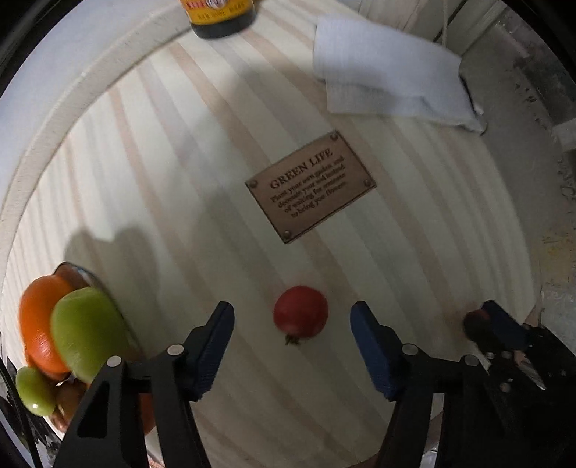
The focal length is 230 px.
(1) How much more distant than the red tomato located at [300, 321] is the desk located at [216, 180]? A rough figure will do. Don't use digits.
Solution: three centimetres
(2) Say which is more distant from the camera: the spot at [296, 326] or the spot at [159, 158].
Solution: the spot at [159, 158]
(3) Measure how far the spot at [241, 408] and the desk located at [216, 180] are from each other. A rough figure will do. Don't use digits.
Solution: seventeen centimetres
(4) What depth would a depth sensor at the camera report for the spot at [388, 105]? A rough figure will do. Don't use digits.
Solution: fourteen centimetres
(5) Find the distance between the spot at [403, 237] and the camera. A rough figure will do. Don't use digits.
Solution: fourteen centimetres
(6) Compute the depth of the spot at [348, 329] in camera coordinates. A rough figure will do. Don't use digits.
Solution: fourteen centimetres
